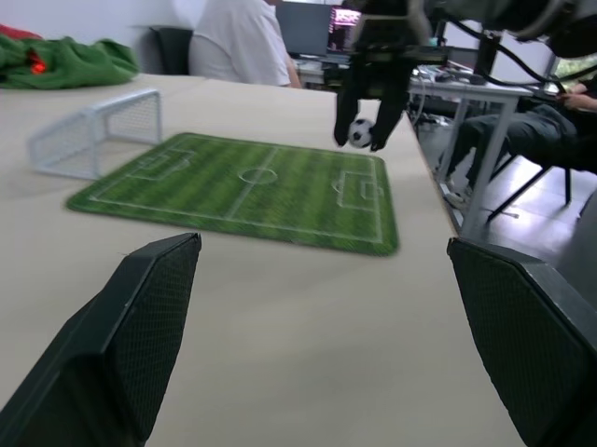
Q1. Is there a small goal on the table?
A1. Yes, a small white goal stands on the table.

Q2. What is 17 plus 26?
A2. It's 43.

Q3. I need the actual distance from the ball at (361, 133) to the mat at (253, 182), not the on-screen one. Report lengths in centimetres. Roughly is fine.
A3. 11 centimeters

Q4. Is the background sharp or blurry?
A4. The background is somewhat blurry.

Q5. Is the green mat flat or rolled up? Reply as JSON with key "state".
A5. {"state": "flat"}

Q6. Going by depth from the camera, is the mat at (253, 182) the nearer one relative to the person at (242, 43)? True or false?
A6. True

